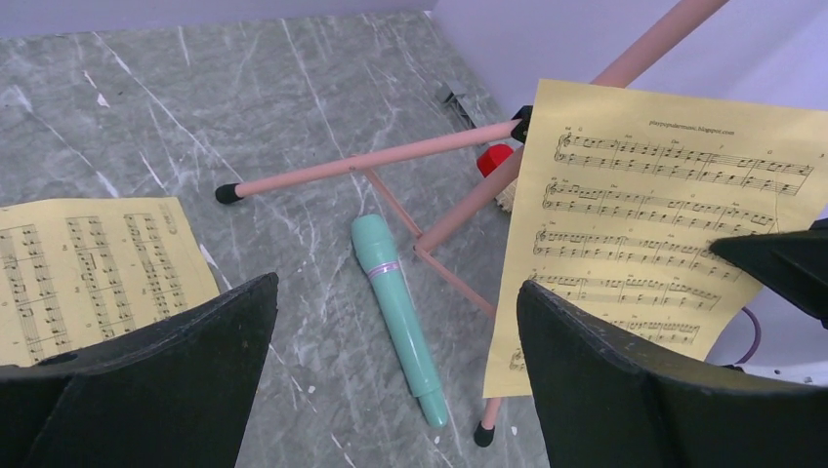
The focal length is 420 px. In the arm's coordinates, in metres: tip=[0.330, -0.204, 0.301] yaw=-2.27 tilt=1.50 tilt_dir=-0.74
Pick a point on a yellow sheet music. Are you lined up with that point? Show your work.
Yellow sheet music: pixel (659, 173)
Where the gripper would land if lowered vertically: (246, 424)
Gap right in the image ≈ 0.204 m
Gap up in the image ≈ 0.141 m
Image right, in the arm's axes = (cos(yaw), sin(yaw)) = (cos(-2.27), sin(-2.27)) = (-0.644, -0.765)
Image up, in the arm's axes = (-sin(yaw), cos(yaw)) = (0.765, -0.644)
Move = gap right * image right + gap up * image up = 0.204 * (-0.644, -0.765) + 0.141 * (0.765, -0.644) = (-0.024, -0.247) m
New position = tip + move = (0.330, -0.204) + (-0.024, -0.247) = (0.306, -0.451) m
Length of the move = sqrt((-0.024)^2 + (-0.247)^2) = 0.248 m
Lined up (within 0.02 m)? 0.248 >= 0.02, so no
